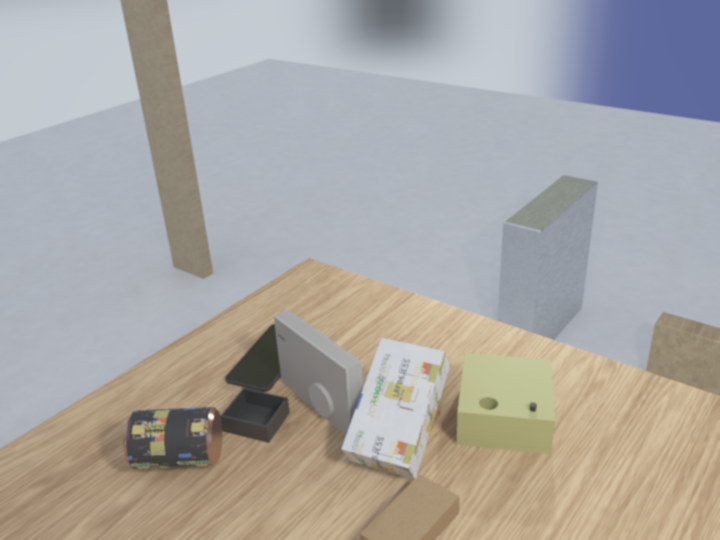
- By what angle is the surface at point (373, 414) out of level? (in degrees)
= 30
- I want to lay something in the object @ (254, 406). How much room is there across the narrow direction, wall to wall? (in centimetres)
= 5.9
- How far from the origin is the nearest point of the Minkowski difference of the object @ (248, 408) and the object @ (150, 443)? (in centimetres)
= 1.1
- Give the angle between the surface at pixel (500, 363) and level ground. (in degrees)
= 0
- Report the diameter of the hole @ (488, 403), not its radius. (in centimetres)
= 2.5
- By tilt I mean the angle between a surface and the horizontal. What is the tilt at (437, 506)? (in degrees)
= 0
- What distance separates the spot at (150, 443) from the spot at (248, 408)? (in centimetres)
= 16.7
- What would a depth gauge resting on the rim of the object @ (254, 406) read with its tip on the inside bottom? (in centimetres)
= 2.6
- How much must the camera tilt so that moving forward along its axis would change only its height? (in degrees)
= 61
